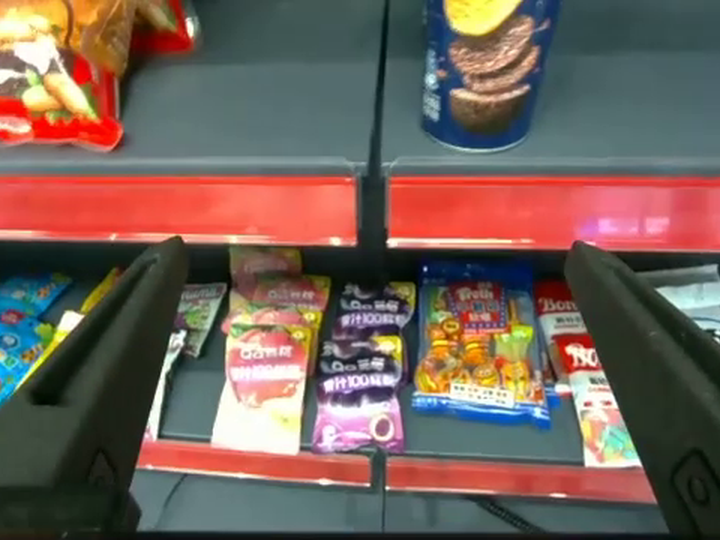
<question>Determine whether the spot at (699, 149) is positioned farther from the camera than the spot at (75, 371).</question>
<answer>Yes</answer>
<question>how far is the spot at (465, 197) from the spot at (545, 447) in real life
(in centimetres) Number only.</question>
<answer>42.6</answer>
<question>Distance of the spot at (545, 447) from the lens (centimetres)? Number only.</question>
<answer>58.1</answer>
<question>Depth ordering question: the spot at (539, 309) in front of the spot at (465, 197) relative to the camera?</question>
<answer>No</answer>
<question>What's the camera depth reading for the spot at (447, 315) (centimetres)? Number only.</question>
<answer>66.5</answer>
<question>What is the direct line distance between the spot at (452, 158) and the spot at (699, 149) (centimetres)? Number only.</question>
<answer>13.4</answer>
